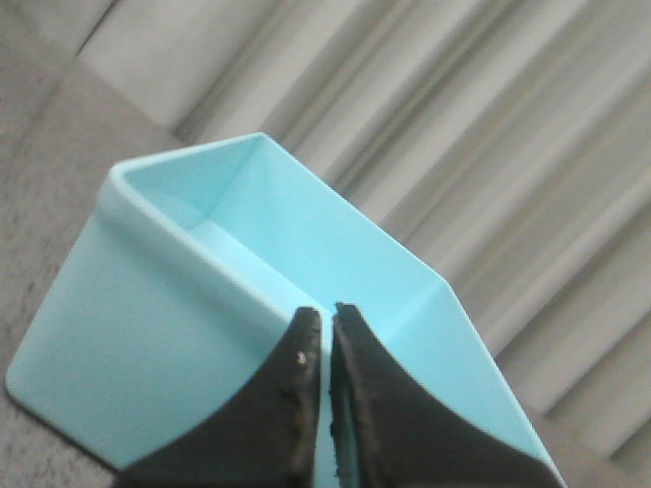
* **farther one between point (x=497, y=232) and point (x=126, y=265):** point (x=497, y=232)
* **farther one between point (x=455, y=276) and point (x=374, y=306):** point (x=455, y=276)
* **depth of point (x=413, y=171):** 670 millimetres
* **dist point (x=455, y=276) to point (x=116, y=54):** 531 millimetres
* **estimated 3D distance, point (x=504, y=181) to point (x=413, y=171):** 126 millimetres
